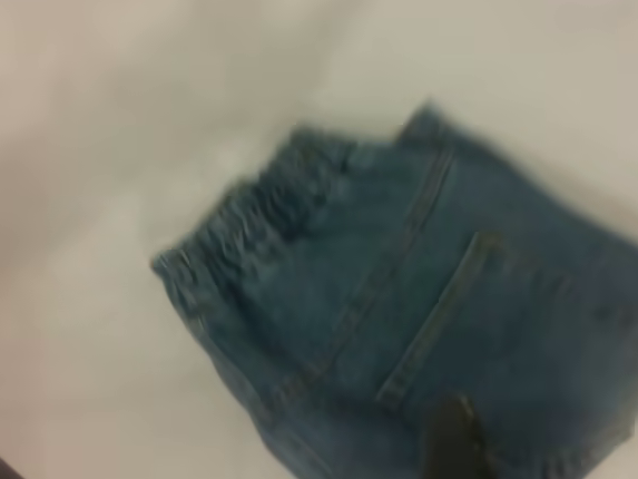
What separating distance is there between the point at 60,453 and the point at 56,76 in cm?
26.2

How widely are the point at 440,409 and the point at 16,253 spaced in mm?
434

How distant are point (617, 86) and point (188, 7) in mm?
297

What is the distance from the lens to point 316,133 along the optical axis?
440 millimetres

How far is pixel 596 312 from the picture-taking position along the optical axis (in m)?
0.40

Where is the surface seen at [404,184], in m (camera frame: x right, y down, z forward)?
(0.053, -0.034, 0.423)

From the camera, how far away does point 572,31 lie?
46.1 centimetres

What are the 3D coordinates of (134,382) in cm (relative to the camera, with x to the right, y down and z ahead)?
(-12.6, 9.8, 46.5)

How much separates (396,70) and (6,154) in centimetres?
28.0

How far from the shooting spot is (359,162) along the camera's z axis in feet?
1.41

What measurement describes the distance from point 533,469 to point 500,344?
7.5cm

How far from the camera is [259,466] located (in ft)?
1.49

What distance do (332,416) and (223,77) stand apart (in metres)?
0.24

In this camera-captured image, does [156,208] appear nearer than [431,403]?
No

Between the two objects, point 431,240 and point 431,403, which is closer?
point 431,403

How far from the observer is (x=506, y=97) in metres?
0.46

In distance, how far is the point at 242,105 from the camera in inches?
18.68

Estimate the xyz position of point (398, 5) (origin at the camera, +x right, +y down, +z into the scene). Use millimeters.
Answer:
(54, -161, 471)

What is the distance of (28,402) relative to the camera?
469 millimetres

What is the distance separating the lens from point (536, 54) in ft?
1.51

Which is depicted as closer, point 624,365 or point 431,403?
point 431,403
